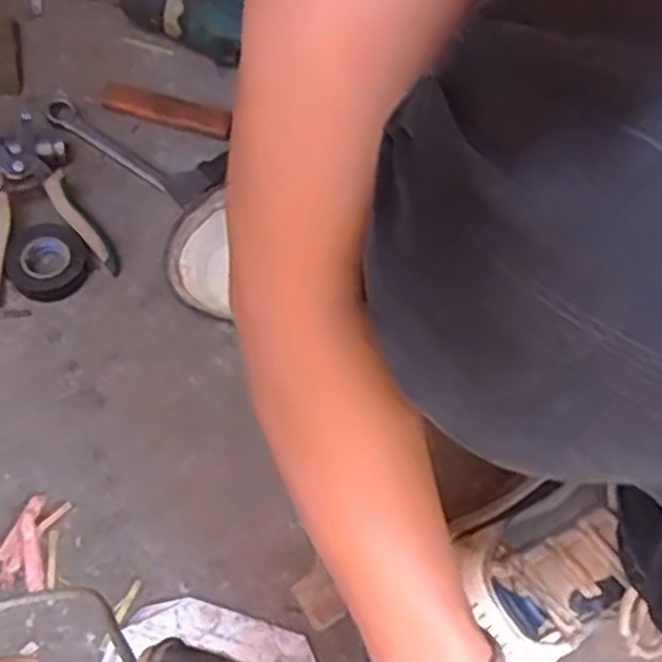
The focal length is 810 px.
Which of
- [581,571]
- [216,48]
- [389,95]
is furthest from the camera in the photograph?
[216,48]

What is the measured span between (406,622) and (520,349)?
0.256m

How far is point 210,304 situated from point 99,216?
154 millimetres

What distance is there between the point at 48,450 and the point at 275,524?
174 millimetres

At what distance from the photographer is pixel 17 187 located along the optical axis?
0.645 meters

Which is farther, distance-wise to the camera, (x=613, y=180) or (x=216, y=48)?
(x=216, y=48)

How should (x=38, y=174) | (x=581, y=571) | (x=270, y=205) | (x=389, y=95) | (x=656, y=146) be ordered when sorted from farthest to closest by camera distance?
(x=38, y=174) → (x=581, y=571) → (x=270, y=205) → (x=389, y=95) → (x=656, y=146)

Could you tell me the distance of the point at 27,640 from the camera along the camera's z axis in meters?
0.514

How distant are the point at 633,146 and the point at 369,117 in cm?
14.2

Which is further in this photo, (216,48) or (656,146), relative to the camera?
(216,48)

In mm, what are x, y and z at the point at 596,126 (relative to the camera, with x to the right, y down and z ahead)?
(49, -38, 161)

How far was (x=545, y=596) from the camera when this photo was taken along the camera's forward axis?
0.476 meters

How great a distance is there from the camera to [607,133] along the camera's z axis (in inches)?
6.26

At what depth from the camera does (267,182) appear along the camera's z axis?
32.3 centimetres

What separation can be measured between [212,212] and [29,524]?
254 mm

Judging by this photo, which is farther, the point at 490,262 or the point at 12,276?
the point at 12,276

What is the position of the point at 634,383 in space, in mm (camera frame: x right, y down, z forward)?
(58, 10, 162)

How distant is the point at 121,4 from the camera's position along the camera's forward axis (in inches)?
29.10

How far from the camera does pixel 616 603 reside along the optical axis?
0.478m

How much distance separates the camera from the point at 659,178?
0.154 m

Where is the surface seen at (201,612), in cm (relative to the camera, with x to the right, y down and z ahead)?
(-8.7, 18.9, 53.1)

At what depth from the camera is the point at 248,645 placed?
526 mm

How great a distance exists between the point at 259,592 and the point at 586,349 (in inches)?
16.98
